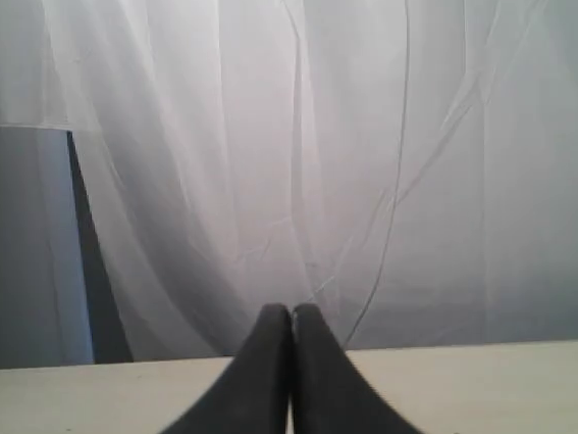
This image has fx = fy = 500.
What's the range from the camera to the spot at pixel (x=233, y=231)? Tell me briefly.
=> Approximately 787 mm.
Could you tell me how far apart the spot at pixel (x=123, y=143) and the spot at pixel (x=375, y=401) really are? Tell me briefly.
=> About 742 mm apart.
At what distance from the camera does the spot at pixel (x=375, y=401) appear? Tell me briefly.
=> It's 78 mm away.
Which of the spot at pixel (x=119, y=157) and the spot at pixel (x=519, y=411) is the camera farther from? Tell me briefly.
=> The spot at pixel (x=119, y=157) lies farther out.
I want to know how far the spot at pixel (x=119, y=157) is from the spot at pixel (x=94, y=133). Tell me briefly.
=> Around 51 mm.
